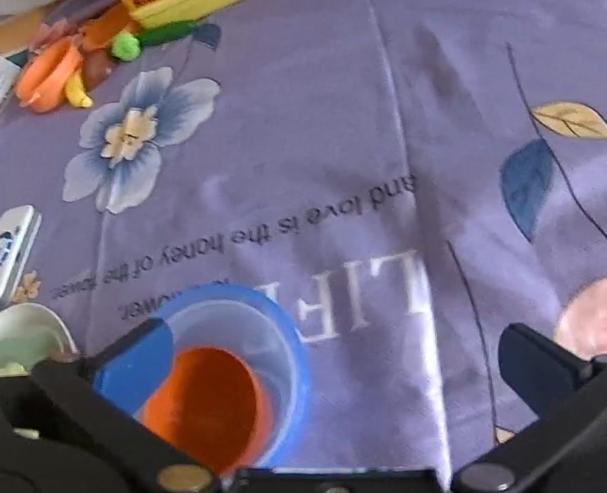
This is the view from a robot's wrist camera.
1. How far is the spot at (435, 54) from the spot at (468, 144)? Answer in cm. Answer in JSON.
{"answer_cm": 9.0}
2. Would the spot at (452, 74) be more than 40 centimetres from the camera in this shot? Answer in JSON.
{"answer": false}
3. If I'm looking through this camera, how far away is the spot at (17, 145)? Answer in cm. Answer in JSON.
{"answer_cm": 53.2}
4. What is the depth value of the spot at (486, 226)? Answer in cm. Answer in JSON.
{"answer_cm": 25.1}
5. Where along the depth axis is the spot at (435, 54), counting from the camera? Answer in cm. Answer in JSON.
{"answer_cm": 33.2}
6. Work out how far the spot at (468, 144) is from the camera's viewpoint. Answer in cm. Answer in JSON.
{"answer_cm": 28.2}
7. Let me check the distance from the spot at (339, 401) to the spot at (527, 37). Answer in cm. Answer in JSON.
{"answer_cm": 26.3}
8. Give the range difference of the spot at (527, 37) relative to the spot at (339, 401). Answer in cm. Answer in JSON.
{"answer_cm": 6.1}
